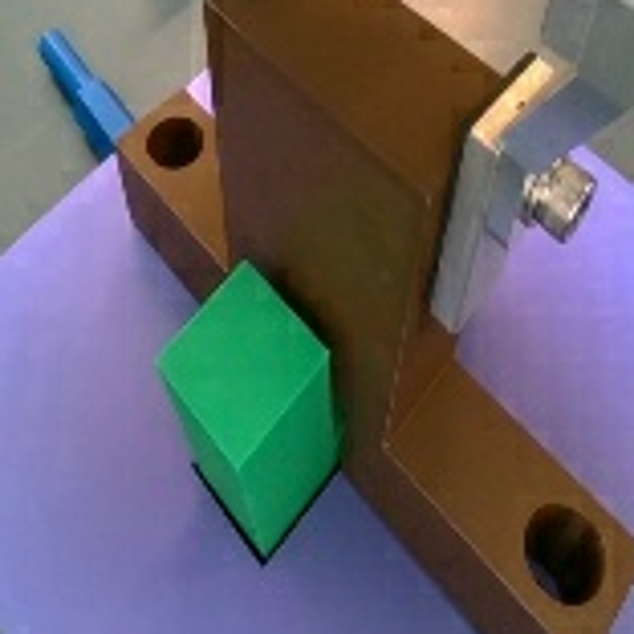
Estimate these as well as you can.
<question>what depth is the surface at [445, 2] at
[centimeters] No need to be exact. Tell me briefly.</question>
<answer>35 cm, roughly.</answer>
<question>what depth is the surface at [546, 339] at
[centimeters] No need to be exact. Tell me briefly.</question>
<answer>21 cm, roughly.</answer>
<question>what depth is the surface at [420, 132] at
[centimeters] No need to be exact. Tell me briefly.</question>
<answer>12 cm, roughly.</answer>
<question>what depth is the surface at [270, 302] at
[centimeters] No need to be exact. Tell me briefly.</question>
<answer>16 cm, roughly.</answer>
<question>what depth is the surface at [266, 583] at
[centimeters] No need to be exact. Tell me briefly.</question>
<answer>18 cm, roughly.</answer>
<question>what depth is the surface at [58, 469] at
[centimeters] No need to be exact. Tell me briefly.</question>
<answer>20 cm, roughly.</answer>
